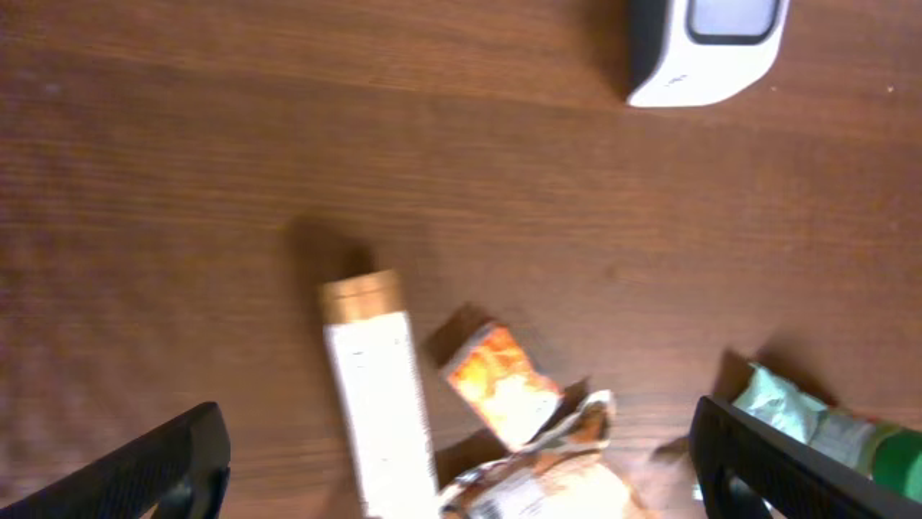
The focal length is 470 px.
**Question:** From the camera's view, which way should the gripper move to reach the gold cap at (360, 297): left or right?
**Answer:** left

**Question:** Suppose the robot is aiming for the small orange packet at (510, 394) but is positioned above the gold cap at (360, 297) by mistake. To fix this, should it move left or right?
**Answer:** right

